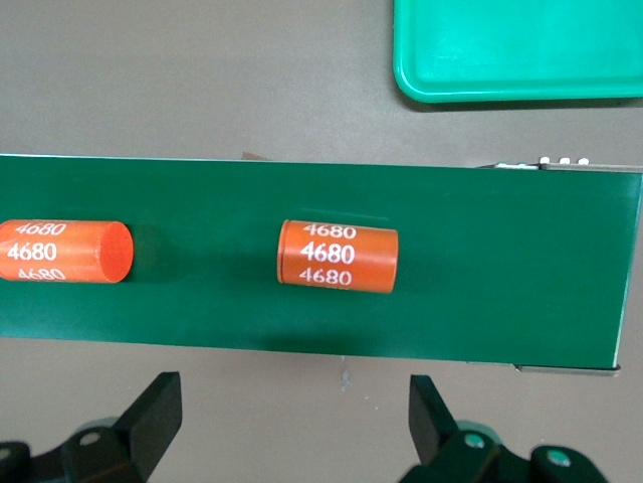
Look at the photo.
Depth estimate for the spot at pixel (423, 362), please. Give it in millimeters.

380 mm

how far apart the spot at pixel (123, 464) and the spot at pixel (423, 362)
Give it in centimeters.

33.0 cm

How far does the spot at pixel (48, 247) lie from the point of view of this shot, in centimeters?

26.6 cm

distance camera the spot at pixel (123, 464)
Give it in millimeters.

90 mm

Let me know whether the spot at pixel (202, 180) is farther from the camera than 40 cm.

No

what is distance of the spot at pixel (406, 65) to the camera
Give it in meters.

0.320 m

